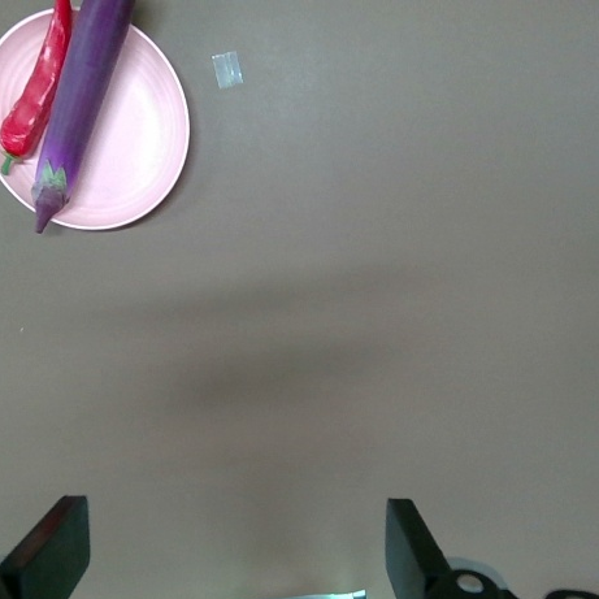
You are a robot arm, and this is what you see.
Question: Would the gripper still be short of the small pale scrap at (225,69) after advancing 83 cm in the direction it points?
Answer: no

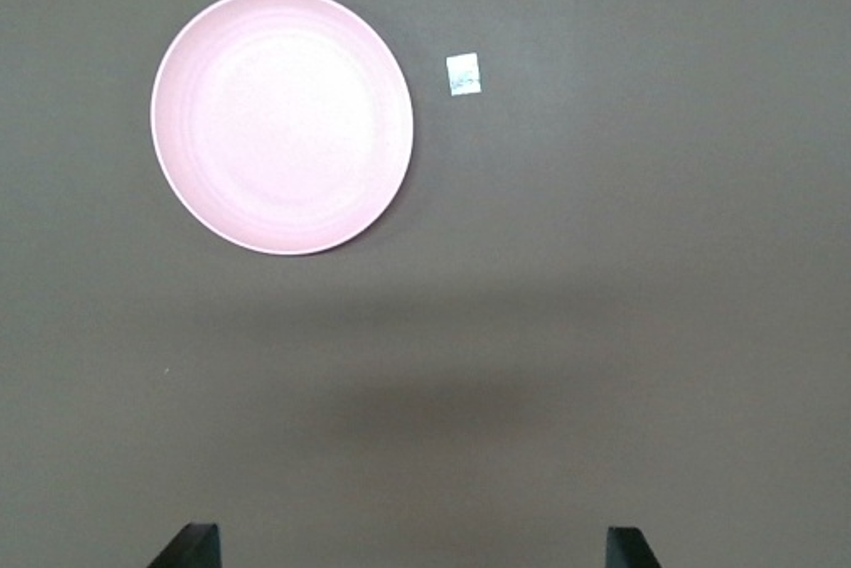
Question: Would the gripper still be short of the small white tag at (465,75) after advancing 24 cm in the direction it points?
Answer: yes

